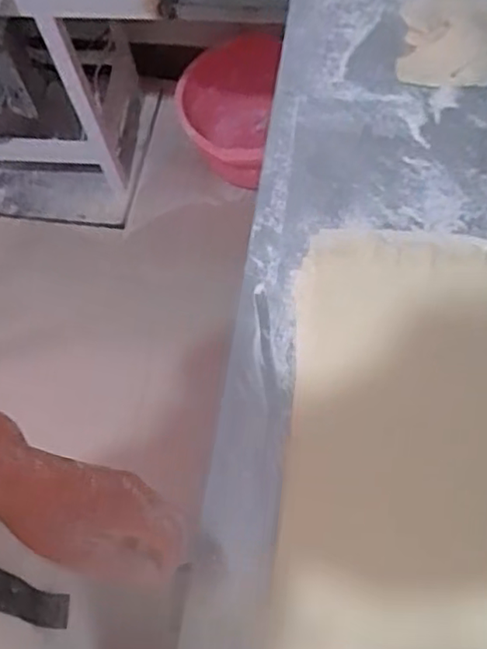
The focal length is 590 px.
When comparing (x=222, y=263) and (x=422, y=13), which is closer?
(x=422, y=13)

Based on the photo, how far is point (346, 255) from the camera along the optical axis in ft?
2.19

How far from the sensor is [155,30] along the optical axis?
1826 millimetres

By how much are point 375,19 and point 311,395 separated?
1.739 feet

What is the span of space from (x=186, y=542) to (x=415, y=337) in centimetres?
34.9

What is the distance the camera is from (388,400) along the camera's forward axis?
2.063ft

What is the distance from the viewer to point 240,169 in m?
1.69

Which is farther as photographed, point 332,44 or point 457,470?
point 332,44

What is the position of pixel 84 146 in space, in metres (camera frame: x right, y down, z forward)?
(-0.398, -0.431, 1.695)

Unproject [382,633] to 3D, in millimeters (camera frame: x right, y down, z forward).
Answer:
(128, 285, 491)

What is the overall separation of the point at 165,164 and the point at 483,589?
1575 millimetres

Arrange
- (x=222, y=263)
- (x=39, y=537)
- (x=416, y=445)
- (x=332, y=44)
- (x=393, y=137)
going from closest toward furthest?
(x=39, y=537)
(x=416, y=445)
(x=393, y=137)
(x=332, y=44)
(x=222, y=263)

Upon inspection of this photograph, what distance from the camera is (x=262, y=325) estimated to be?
0.66 meters

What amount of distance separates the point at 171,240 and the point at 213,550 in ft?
4.18

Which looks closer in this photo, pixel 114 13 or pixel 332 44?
pixel 332 44

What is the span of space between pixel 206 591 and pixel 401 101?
0.65m

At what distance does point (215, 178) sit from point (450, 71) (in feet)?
3.54

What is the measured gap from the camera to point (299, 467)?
62.6 cm

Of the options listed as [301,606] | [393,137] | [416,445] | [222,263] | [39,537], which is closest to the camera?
[39,537]

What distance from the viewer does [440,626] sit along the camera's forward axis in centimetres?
48.0

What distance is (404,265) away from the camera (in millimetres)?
653

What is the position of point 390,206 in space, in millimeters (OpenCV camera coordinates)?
(174, -129, 716)

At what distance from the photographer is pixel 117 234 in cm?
177.9
